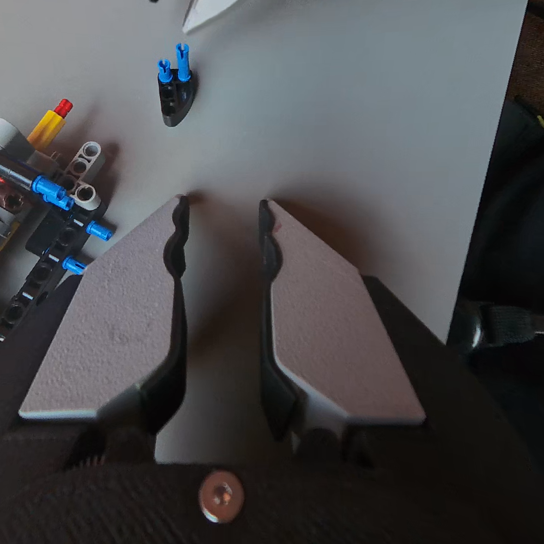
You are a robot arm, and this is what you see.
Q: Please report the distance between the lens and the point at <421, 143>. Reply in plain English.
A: Roughly 17.2 cm from the viewpoint.
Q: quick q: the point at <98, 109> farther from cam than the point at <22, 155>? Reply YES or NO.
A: YES
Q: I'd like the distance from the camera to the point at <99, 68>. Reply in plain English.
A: Estimated at 15.1 cm.
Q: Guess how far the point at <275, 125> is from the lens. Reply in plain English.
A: Its depth is about 16.2 cm.
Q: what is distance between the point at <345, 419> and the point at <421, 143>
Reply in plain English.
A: That's roughly 14.4 cm.
